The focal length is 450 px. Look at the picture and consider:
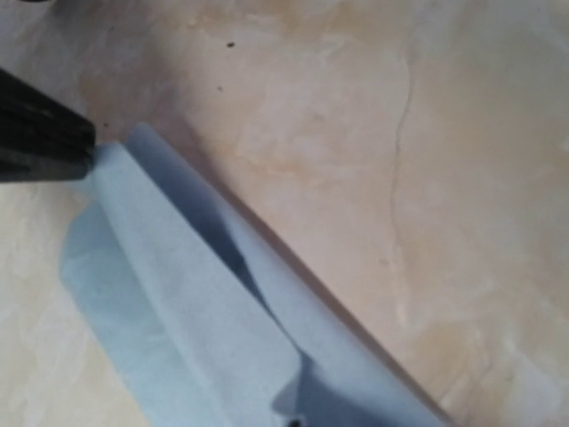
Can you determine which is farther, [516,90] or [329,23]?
[329,23]

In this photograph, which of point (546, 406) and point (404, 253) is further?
point (404, 253)

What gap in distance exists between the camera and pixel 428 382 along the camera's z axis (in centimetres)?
10.2

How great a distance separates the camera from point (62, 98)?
0.187 metres

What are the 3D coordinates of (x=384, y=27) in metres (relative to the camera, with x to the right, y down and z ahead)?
(0.032, -0.057, 0.131)

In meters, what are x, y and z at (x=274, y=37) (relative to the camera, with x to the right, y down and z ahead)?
(-0.002, -0.059, 0.147)

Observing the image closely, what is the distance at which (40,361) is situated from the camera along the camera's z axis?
156 millimetres

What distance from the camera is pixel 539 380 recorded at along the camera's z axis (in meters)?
0.092

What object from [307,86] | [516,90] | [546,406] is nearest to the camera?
[546,406]

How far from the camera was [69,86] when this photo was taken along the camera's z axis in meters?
0.188

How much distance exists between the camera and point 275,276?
116mm

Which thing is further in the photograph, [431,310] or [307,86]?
[307,86]

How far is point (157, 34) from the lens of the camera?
172 millimetres

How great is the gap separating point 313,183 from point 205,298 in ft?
0.143

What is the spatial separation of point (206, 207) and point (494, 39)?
95 millimetres

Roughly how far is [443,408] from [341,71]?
97 mm

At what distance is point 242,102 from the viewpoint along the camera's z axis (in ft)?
0.476

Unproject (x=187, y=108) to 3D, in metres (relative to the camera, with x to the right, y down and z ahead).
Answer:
(-0.032, -0.037, 0.154)

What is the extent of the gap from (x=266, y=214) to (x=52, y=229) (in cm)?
9.5

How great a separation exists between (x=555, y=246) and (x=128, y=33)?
6.89 inches

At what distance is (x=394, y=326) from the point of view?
0.358 ft

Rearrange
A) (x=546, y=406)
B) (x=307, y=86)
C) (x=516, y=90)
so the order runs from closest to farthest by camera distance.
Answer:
(x=546, y=406)
(x=516, y=90)
(x=307, y=86)

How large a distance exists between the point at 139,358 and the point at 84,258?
4.5 cm
